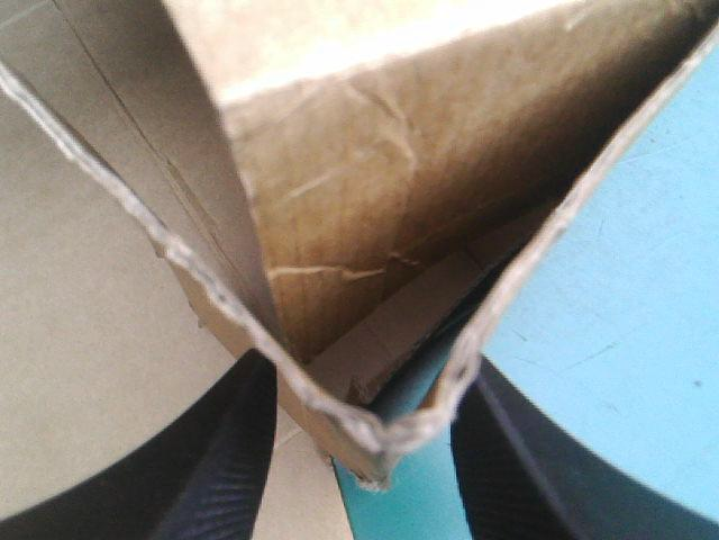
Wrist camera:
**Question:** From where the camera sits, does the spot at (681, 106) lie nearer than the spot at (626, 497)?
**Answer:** no

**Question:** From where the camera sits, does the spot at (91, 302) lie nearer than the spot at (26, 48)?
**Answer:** yes

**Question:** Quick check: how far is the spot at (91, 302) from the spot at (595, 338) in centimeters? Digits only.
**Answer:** 22.9

